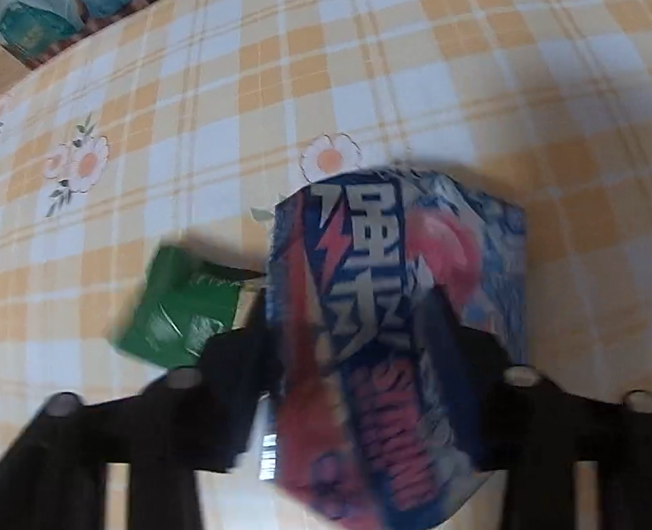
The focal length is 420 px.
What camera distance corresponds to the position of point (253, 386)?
88 mm

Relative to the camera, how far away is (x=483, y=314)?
12.0 centimetres

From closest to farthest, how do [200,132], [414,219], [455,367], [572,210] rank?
[455,367] < [414,219] < [572,210] < [200,132]

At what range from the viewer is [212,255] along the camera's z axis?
7.23 inches

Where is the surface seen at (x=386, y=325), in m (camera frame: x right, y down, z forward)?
(0.015, 0.016, 0.108)

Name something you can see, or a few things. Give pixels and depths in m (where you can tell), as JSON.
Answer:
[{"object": "small green packet", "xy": [176, 310]}, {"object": "crumpled blue-and-red foil wrapper", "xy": [392, 304], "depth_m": 0.110}]

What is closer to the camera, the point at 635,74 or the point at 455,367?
the point at 455,367

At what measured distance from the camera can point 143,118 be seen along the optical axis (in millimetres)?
220

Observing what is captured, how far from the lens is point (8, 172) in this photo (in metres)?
0.258

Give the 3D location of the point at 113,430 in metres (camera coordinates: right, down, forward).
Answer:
(-0.044, 0.036, 0.074)

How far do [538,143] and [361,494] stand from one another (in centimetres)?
14.7

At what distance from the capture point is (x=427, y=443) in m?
0.096

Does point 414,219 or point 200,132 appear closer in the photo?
point 414,219

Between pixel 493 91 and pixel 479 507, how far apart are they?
174 millimetres

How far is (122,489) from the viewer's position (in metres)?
0.170

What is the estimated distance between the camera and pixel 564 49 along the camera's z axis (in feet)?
0.521

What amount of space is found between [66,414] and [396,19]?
8.55 inches

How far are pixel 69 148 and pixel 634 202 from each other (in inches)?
12.64
